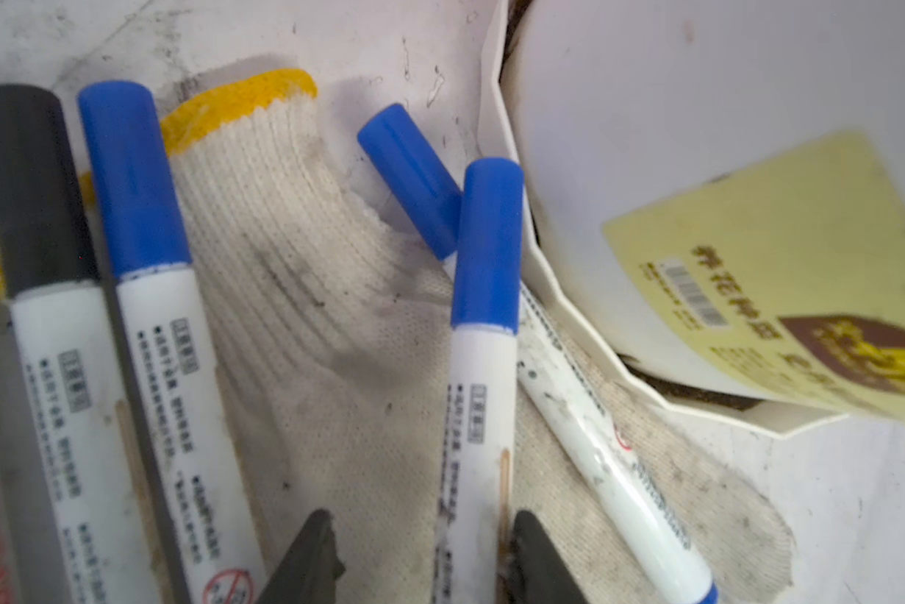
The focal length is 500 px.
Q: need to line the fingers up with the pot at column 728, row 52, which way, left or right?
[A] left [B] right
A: B
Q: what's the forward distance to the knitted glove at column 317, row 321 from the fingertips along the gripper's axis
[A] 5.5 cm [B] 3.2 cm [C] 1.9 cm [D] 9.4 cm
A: B
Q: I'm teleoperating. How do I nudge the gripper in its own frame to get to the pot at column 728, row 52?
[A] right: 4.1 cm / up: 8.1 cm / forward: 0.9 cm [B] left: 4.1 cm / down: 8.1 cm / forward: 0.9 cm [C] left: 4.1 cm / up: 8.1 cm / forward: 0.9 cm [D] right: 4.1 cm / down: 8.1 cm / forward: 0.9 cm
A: A
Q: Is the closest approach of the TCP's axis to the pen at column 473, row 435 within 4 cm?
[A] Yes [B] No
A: A
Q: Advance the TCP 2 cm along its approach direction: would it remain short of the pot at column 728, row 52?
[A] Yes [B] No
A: B
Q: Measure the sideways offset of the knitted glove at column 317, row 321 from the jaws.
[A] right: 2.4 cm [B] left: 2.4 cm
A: B
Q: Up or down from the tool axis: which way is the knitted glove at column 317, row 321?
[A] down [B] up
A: B
